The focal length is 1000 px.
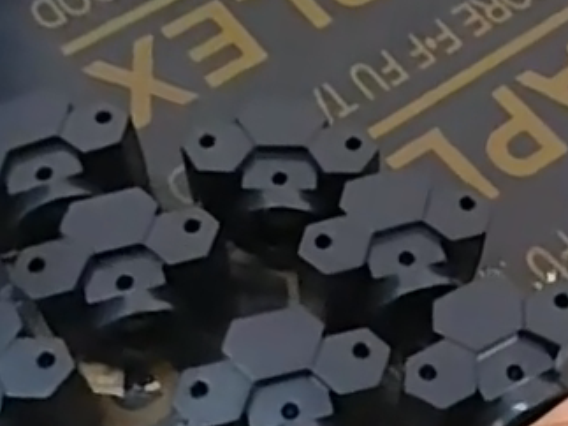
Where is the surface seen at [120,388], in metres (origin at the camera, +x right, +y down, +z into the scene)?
(-0.050, 0.054, 0.315)

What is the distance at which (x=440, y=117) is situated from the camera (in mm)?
362

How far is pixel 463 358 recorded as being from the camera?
26.9 centimetres

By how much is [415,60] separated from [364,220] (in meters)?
0.10

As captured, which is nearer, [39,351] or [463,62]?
[39,351]

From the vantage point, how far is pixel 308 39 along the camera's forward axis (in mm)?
382

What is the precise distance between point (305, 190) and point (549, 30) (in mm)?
137

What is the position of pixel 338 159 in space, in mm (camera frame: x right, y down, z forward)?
(17, -16, 306)

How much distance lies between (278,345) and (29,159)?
0.10 metres

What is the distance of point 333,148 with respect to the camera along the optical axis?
308 millimetres

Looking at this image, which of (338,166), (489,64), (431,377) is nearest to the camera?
(431,377)

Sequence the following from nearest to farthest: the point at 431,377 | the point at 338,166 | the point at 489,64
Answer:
the point at 431,377, the point at 338,166, the point at 489,64

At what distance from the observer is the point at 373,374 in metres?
0.27

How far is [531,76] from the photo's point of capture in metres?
0.37

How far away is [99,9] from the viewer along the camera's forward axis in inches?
15.58

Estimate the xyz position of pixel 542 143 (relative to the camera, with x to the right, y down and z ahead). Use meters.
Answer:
(0.092, -0.025, 0.354)

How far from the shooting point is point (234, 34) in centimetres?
38.5

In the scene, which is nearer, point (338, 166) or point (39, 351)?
point (39, 351)

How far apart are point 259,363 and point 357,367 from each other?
0.087 ft

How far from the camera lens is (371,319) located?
28.7 centimetres

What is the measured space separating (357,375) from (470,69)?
0.15m

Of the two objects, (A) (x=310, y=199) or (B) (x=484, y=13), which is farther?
(B) (x=484, y=13)

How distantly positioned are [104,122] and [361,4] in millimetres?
126
